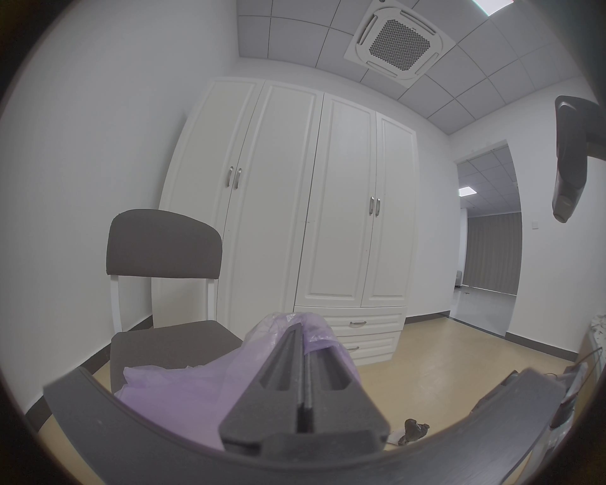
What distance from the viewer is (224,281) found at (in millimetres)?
759

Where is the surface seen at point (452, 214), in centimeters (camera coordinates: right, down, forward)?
(213.8, -41.2, 179.8)

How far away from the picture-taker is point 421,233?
164.3cm

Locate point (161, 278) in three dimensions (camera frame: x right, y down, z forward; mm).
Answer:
(-744, 189, 686)

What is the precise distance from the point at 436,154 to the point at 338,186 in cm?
217.0

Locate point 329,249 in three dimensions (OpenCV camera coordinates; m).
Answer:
(0.140, 0.036, 0.861)

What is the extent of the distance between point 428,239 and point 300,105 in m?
1.93

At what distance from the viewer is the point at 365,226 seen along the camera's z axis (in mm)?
902

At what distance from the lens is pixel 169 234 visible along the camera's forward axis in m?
0.42

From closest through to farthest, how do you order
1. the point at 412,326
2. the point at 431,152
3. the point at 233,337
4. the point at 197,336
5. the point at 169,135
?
the point at 197,336, the point at 233,337, the point at 169,135, the point at 412,326, the point at 431,152

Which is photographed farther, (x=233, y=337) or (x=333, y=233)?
(x=333, y=233)

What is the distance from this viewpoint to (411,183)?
97.6 cm

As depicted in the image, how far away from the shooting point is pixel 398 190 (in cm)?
95.2

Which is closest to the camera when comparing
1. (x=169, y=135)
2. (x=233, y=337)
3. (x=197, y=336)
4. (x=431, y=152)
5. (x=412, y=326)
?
(x=197, y=336)

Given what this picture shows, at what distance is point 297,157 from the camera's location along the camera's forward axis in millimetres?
821

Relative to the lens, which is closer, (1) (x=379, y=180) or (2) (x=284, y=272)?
(2) (x=284, y=272)

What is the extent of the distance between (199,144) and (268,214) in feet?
1.87

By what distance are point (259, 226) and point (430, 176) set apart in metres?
2.23

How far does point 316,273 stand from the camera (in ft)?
2.79

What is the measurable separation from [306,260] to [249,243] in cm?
29.7

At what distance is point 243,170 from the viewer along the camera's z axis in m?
0.77

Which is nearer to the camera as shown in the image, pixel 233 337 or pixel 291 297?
pixel 233 337

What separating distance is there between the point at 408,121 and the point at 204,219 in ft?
8.62
